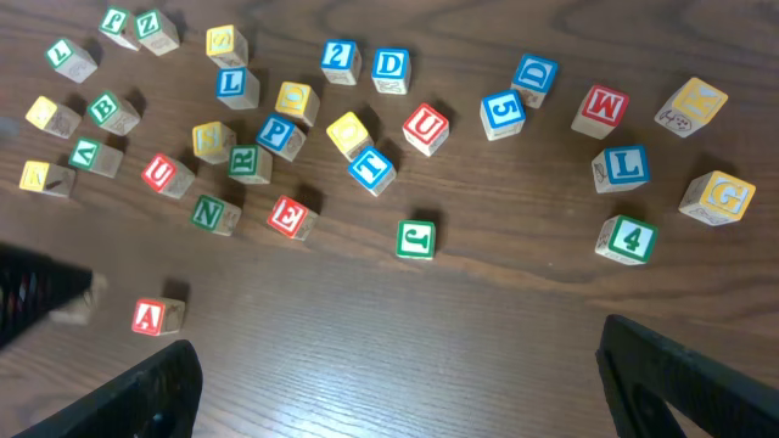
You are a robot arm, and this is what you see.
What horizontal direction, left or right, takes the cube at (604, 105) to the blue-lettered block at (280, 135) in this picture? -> left
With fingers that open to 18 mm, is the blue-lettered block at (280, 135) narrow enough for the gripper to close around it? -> no
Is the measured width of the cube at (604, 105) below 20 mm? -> no
